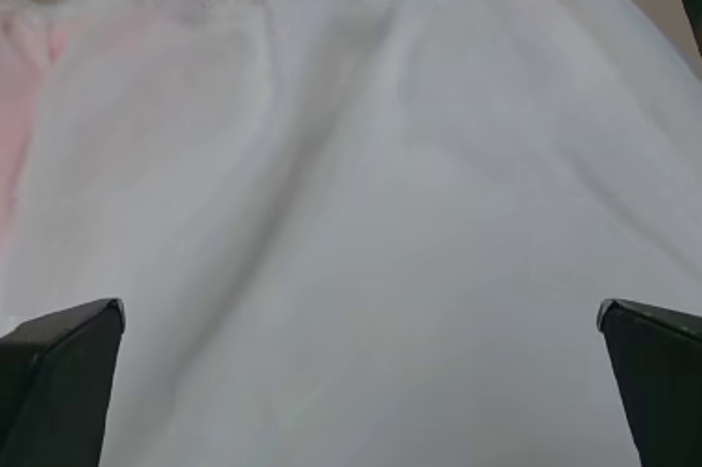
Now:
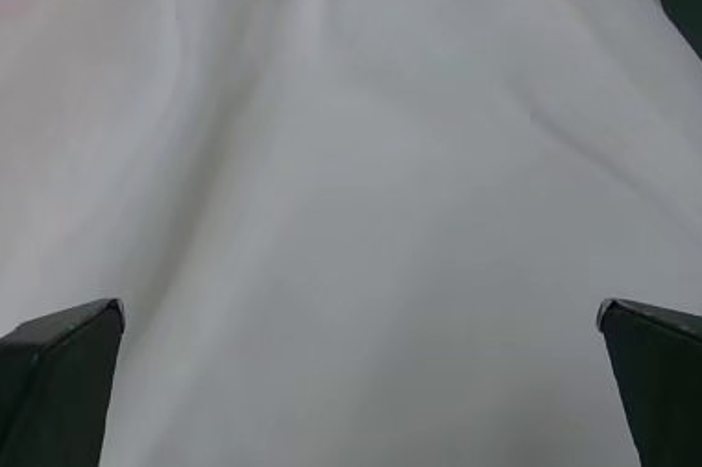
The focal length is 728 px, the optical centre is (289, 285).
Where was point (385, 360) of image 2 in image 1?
[436, 386]
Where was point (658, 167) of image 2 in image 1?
out of view
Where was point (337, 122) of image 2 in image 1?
[407, 170]
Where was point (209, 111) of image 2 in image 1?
[293, 147]
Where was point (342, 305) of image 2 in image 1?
[400, 332]
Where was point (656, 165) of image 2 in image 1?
[701, 238]
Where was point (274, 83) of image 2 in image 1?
[352, 130]
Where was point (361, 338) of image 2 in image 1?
[415, 364]
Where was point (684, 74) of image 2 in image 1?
out of view
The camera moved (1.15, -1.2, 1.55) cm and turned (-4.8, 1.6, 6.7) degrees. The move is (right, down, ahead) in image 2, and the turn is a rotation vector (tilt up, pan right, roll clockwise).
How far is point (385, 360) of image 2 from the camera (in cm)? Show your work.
Match in image 1: (436, 386)
Lens distortion: small
Corrected for the turn = (436, 386) rotated by (4.8, -1.6, -6.7) degrees = (421, 308)
Parallax in y = 308 - 360 = -52 px
Pixels from centre = 308 - 285 = 23 px
Depth = (focal length * move down - pixels from centre * move ahead) / parallax = (728 * (-1.2) - 23 * 1.55) / (-52) = (-873.6 - 35.65) / (-52) = -909.25 / (-52) = 17.5 cm
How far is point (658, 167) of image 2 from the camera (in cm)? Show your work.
Match in image 1: out of view, so can't triangulate
Estimated depth ≈ 18.8 cm
